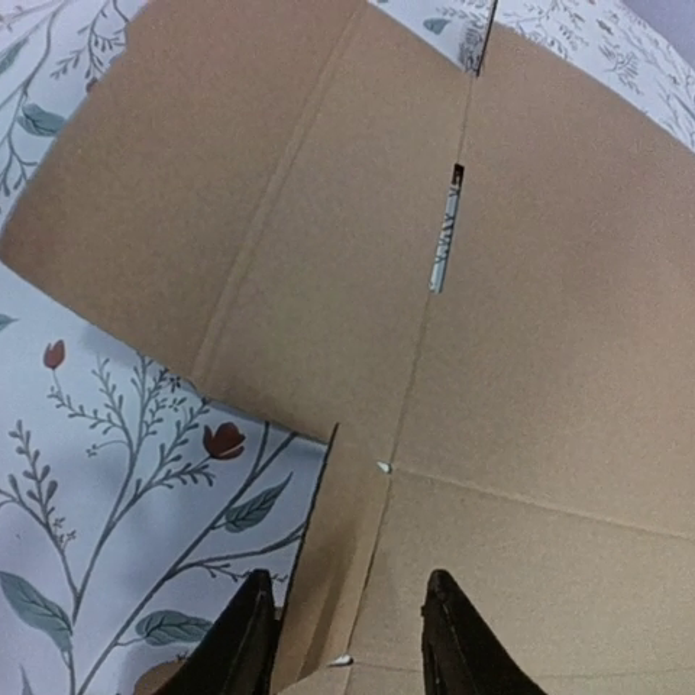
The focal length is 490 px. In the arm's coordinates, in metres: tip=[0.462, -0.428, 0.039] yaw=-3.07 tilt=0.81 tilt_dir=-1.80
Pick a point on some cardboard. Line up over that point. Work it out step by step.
Cardboard: at (590, 413)
Where the gripper would land: (321, 578)
Gap right in the image ≈ 0.109 m
Gap up in the image ≈ 0.050 m
Image right, in the arm's axes = (cos(yaw), sin(yaw)) = (cos(-3.07), sin(-3.07)) = (-0.997, -0.072)
Image up, in the arm's axes = (-sin(yaw), cos(yaw)) = (0.072, -0.997)
Move = gap right * image right + gap up * image up = 0.109 * (-0.997, -0.072) + 0.050 * (0.072, -0.997) = (-0.105, -0.058) m
Goal = tip + move = (0.462, -0.428) + (-0.105, -0.058) = (0.357, -0.486) m
Length of the move = sqrt((-0.105)^2 + (-0.058)^2) = 0.120 m
Lined up to begin with (within 0.02 m)? 0.120 >= 0.02, so no
